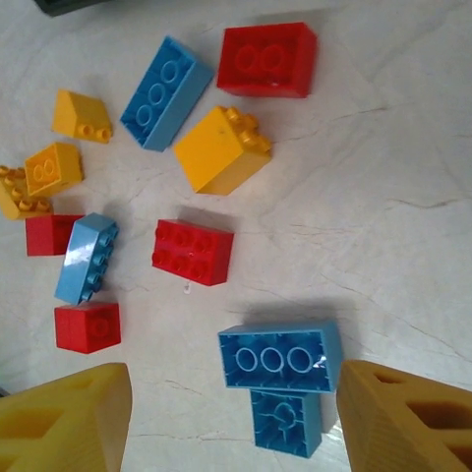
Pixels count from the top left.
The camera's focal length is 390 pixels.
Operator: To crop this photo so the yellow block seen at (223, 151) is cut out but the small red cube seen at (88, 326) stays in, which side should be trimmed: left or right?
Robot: right
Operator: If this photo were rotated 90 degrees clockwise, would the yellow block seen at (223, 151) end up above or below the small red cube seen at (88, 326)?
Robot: below
